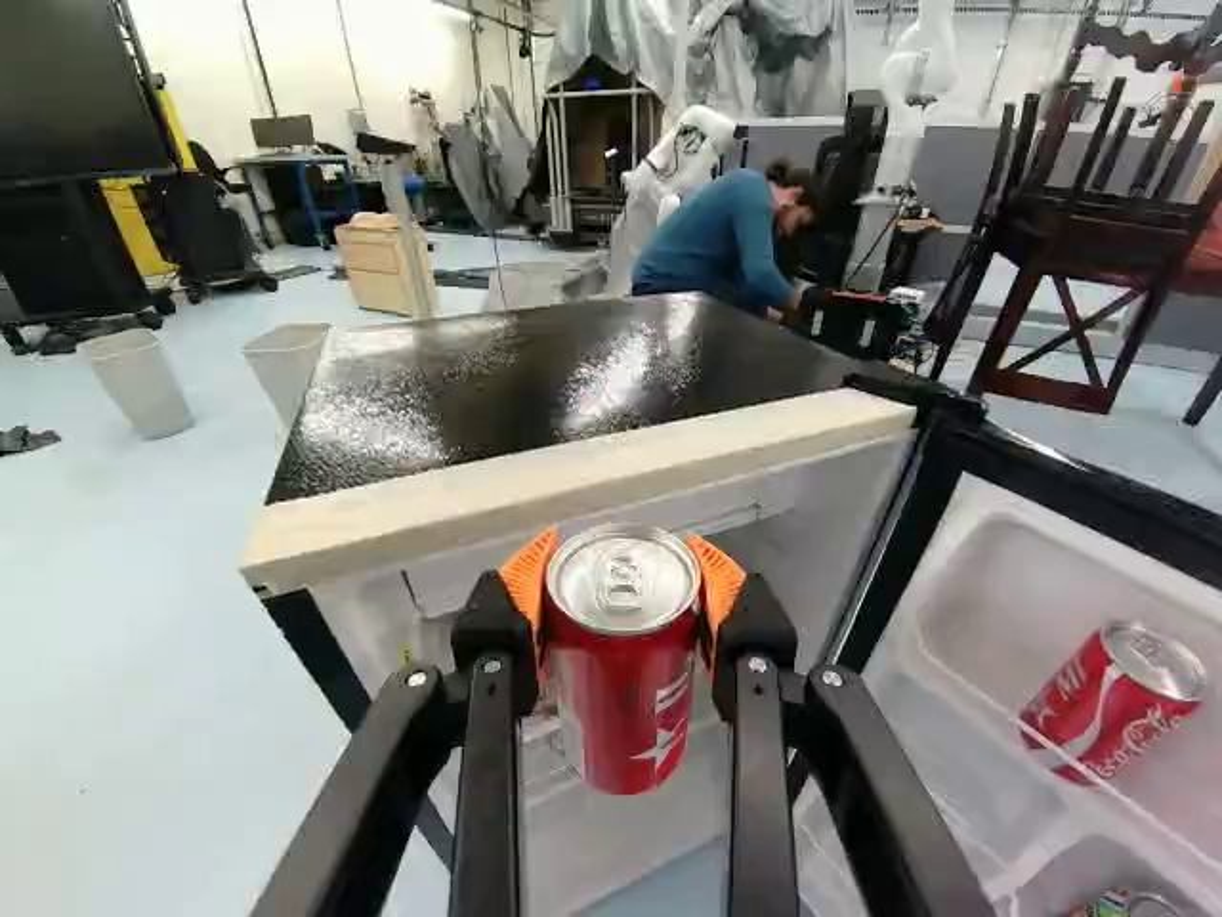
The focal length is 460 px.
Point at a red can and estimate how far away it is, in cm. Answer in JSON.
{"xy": [621, 581], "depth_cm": 15.5}
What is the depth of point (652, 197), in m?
2.163
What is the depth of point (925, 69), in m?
1.361
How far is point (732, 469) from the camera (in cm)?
30.0
